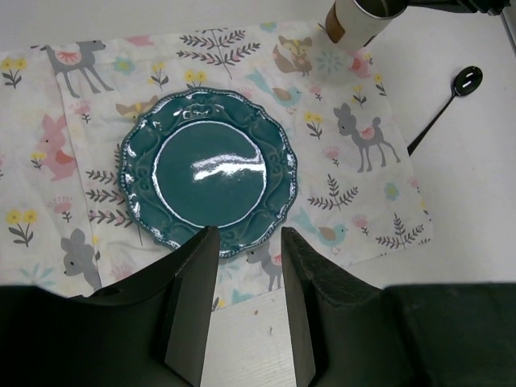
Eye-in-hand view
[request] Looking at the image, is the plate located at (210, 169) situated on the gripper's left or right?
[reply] left
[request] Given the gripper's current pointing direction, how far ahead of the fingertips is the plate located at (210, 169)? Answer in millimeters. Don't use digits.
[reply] one hundred eighty-four millimetres
